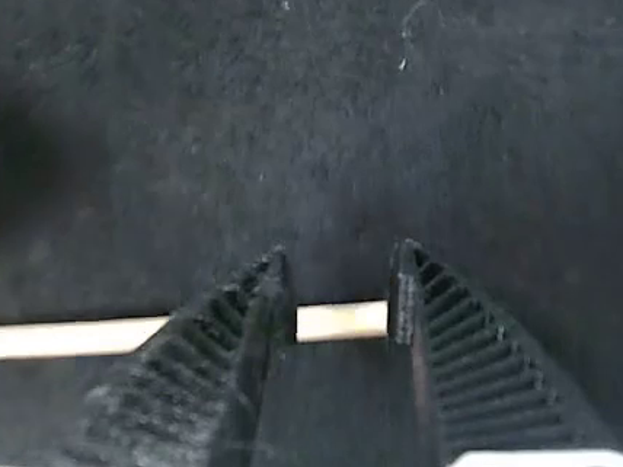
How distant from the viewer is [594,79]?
14.0 centimetres

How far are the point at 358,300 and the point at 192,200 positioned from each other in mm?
44

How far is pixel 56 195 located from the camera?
15.6 centimetres

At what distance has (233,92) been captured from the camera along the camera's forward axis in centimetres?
15.0

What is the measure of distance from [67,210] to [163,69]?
0.04 meters

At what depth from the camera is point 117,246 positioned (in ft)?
0.51

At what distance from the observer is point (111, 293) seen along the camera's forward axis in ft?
0.51

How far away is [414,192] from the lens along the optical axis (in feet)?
0.48

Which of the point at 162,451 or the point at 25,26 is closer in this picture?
the point at 162,451

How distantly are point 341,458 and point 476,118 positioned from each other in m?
0.08

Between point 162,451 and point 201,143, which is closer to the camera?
point 162,451

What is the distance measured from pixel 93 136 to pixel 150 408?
0.08 metres

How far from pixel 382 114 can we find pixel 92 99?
67mm

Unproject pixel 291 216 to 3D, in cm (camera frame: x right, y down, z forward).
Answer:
(-0.4, -0.4, 15.0)

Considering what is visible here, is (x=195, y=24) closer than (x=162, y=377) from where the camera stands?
No

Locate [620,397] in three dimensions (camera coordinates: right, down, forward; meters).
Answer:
(0.067, 0.035, 0.143)

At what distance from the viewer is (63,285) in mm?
158

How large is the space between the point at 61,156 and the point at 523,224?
10.6 cm

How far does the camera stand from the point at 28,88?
0.514ft

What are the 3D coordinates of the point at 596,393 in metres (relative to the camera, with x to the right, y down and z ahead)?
(0.062, 0.035, 0.144)

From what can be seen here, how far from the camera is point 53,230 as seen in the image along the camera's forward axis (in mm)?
156
